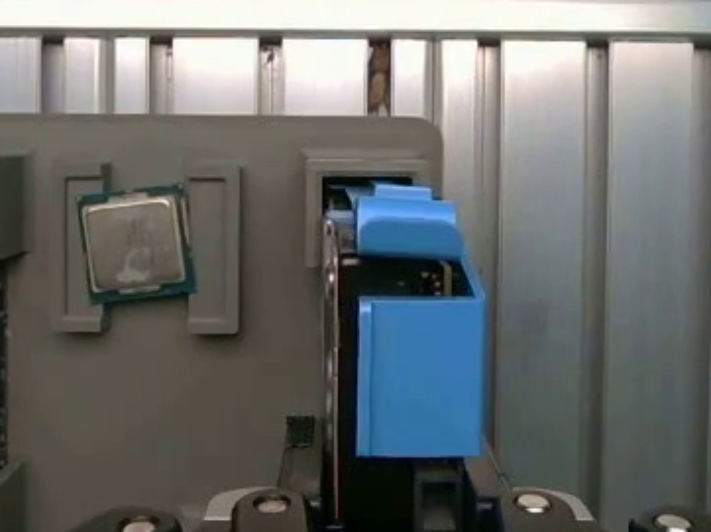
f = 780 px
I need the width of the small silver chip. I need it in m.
0.034 meters
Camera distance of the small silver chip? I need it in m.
0.264 meters
